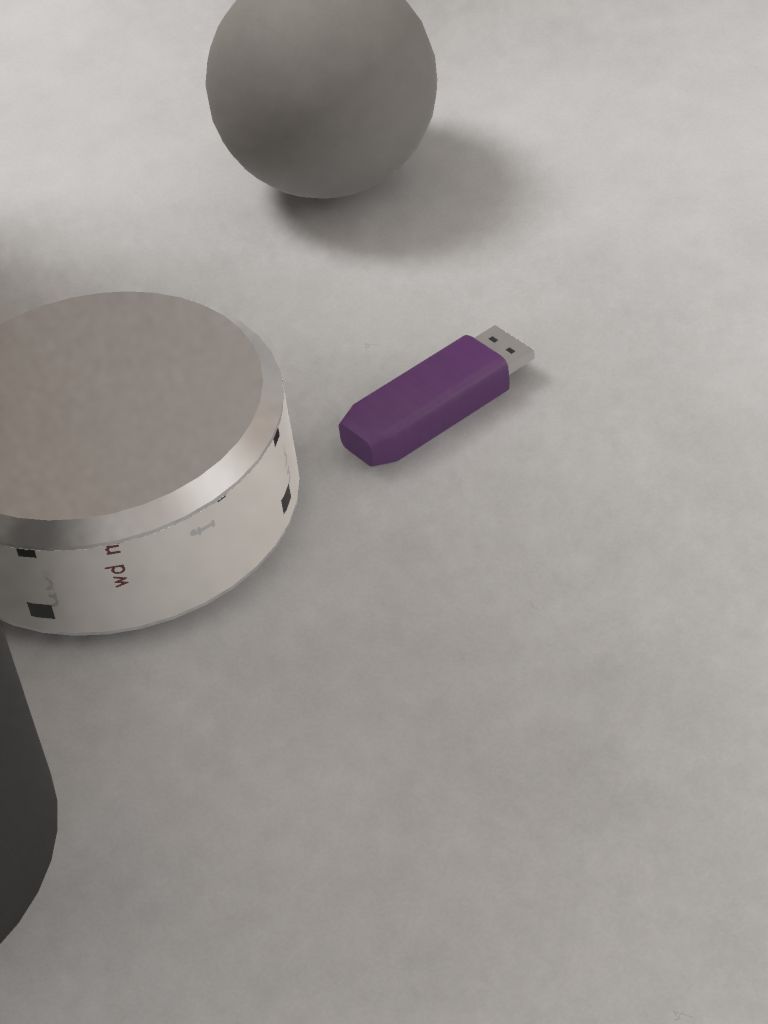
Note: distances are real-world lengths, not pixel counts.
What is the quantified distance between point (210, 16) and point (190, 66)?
2.8 cm

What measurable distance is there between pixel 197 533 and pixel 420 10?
253 mm

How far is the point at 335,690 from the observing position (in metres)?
0.449

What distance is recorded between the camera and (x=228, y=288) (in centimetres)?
55.4

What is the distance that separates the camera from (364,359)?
527 millimetres

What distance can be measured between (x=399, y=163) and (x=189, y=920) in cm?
23.1

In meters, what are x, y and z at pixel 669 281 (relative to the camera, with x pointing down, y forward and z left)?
(-0.058, 0.537, -0.072)

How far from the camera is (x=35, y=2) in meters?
0.673

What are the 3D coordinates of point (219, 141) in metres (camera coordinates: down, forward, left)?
(-0.105, 0.604, 0.047)

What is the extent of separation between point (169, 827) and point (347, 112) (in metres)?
0.200

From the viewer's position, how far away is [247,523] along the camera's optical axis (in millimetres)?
462

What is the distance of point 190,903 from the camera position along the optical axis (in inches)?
16.27

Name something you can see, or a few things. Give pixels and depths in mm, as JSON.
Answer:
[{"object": "ball", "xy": [321, 91], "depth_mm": 535}]

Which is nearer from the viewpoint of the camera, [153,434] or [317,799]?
[317,799]

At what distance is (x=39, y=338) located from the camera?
0.490m

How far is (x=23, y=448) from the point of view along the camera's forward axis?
0.462 metres

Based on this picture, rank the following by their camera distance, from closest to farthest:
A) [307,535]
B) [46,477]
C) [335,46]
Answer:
[46,477] → [307,535] → [335,46]

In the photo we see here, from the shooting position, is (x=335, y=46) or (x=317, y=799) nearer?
(x=317, y=799)
